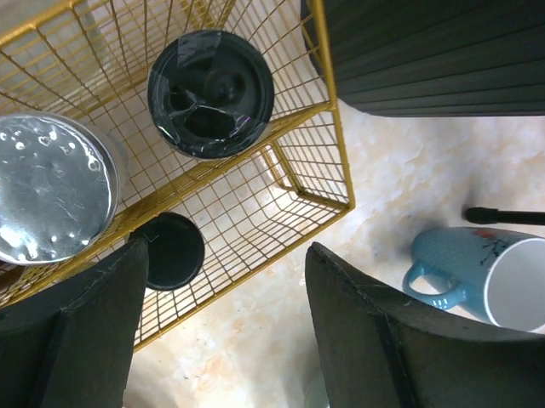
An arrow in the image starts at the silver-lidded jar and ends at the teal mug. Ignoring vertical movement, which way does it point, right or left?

right

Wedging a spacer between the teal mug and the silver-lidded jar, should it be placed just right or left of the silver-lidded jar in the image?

right

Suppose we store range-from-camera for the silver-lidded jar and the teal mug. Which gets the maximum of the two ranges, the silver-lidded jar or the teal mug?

the teal mug

